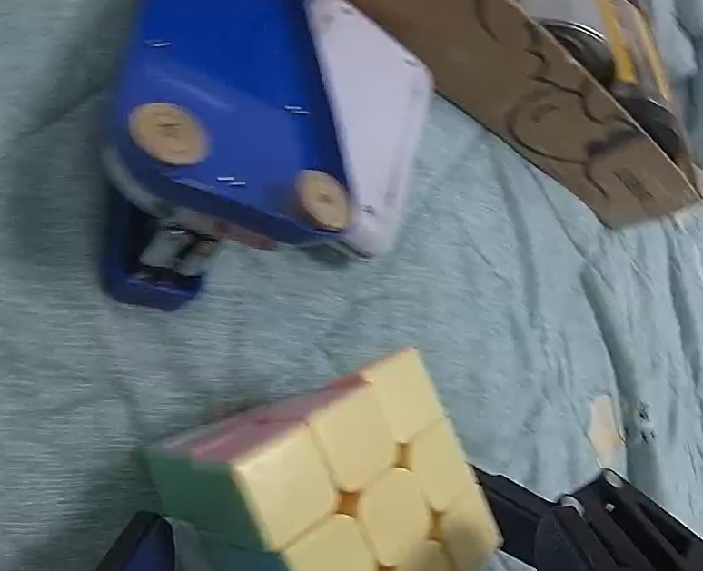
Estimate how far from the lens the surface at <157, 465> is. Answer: I'd estimate 0.125 meters.
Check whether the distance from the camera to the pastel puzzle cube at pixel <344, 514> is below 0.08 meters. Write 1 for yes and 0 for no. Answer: 0
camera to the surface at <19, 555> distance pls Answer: 0.105 meters from the camera.
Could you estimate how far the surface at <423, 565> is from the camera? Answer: That's 0.116 meters.
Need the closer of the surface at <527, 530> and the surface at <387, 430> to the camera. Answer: It looks like the surface at <387, 430> is nearer.
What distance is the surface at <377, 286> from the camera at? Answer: Approximately 0.212 meters.
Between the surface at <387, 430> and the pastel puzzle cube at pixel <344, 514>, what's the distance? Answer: Estimated: 0.023 meters.
